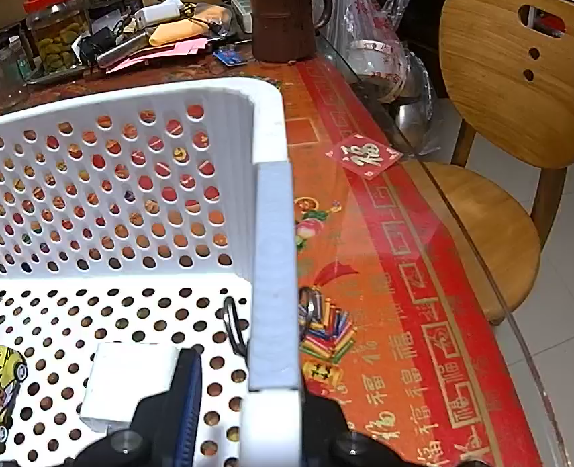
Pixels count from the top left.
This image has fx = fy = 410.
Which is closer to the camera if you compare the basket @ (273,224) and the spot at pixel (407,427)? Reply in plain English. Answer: The basket @ (273,224).
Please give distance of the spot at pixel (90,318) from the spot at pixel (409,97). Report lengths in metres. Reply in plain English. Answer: 0.872 meters
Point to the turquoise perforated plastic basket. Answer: I can't find the turquoise perforated plastic basket in this picture.
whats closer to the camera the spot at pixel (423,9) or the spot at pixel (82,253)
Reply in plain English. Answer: The spot at pixel (82,253) is the nearer one.
